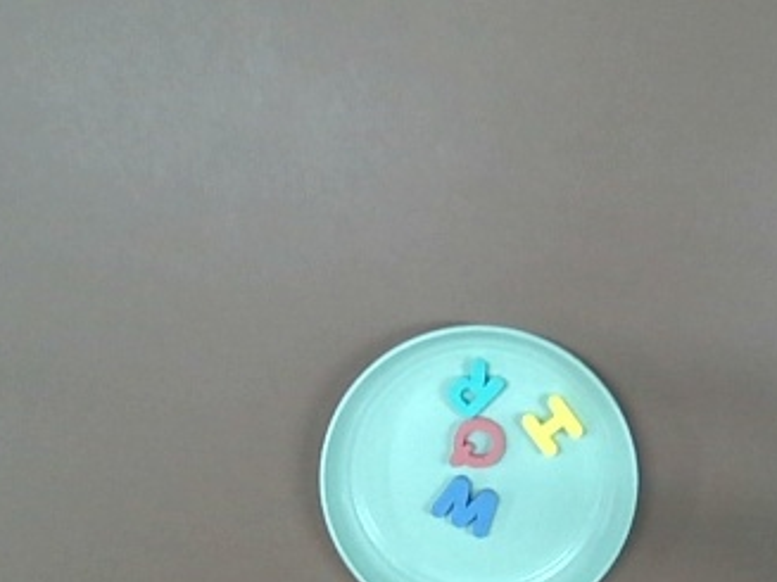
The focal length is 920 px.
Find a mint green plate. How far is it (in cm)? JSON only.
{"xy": [557, 533], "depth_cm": 60.4}
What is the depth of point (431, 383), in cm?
59.0
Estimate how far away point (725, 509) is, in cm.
60.9
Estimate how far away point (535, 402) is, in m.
0.592
